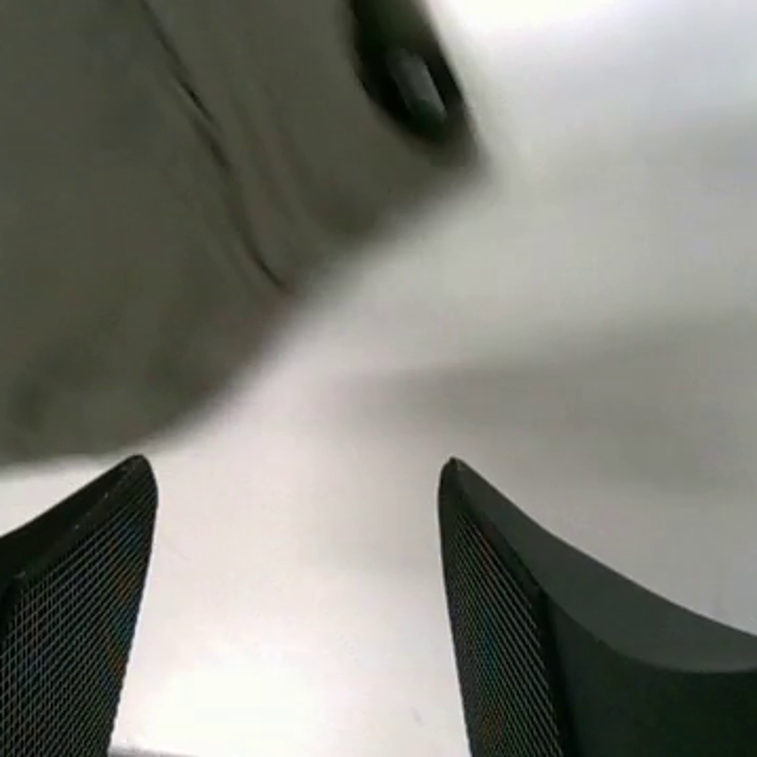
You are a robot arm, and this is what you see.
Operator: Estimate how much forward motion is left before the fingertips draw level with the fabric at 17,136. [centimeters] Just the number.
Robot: 10.3
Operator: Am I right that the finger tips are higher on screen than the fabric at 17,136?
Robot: no
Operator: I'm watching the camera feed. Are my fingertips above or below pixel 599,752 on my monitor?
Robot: above
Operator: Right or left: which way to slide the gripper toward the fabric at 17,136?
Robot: left
